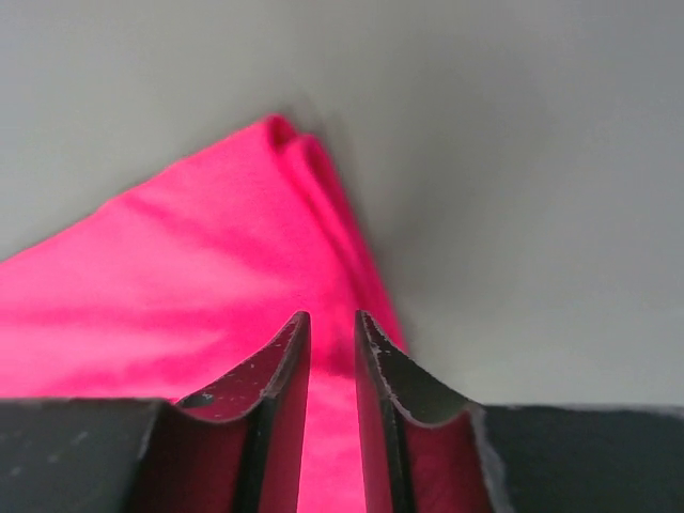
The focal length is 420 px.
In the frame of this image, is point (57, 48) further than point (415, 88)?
Yes

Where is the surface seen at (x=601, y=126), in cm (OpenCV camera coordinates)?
(7.9, -4.1, 12.6)

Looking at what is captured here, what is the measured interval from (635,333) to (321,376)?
117 millimetres

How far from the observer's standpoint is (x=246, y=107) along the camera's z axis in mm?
167

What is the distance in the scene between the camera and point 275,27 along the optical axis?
153mm

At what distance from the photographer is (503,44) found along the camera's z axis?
0.423 ft

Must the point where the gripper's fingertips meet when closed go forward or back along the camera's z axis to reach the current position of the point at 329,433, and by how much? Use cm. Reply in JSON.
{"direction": "forward", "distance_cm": 3.8}

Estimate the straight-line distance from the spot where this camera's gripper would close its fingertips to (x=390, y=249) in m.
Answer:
0.035

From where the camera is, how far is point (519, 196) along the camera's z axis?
0.458 feet

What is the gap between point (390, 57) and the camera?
0.466ft

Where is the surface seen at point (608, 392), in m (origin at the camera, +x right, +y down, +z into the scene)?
(0.095, 0.047, 0.147)

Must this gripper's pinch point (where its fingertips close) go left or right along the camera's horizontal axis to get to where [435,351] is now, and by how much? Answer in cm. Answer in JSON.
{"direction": "right", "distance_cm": 4.1}

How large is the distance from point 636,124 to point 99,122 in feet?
0.710

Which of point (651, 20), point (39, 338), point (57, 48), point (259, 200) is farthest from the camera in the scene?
point (39, 338)

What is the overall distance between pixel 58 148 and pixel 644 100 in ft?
0.819

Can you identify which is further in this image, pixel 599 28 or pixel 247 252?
pixel 247 252

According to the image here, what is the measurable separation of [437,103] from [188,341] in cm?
15.3

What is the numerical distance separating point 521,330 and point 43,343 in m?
0.259

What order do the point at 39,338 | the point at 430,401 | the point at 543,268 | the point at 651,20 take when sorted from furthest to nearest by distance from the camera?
the point at 39,338
the point at 543,268
the point at 651,20
the point at 430,401

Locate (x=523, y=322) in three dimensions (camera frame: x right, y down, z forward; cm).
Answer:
(6.6, 2.2, 15.1)

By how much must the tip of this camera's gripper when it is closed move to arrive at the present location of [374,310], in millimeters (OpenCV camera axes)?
(16, 0, 15)

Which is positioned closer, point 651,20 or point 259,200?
point 651,20

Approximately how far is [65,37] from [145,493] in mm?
228

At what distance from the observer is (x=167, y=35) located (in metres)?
0.170

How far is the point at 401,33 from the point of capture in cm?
13.9

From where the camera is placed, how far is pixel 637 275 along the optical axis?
133mm

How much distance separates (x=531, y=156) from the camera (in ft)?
0.443
